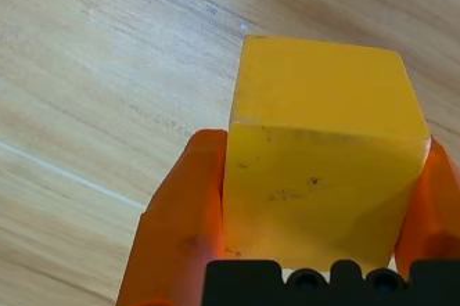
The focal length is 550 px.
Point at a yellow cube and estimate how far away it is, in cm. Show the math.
Pixel: (329, 132)
Endpoints: (227, 145), (421, 168)
Apparent size = √((421 - 227)² + (168 - 145)²) = 195 px
Actual size ≈ 4.4 cm
Depth = focal length × actual size / apparent size = 550 × 4.4 / 195 = 12.4 cm
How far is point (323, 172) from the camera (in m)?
0.123
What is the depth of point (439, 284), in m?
0.079
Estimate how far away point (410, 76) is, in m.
0.235
